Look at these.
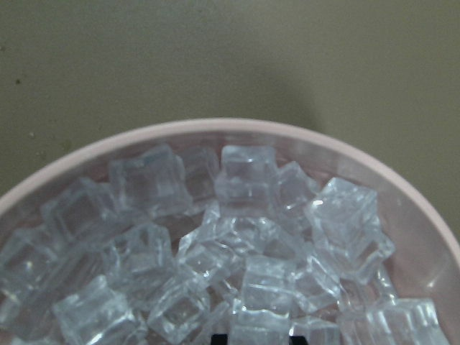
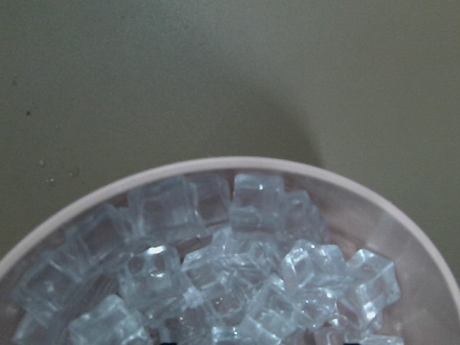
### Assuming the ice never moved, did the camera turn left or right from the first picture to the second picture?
left

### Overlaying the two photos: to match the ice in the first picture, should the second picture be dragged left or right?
left

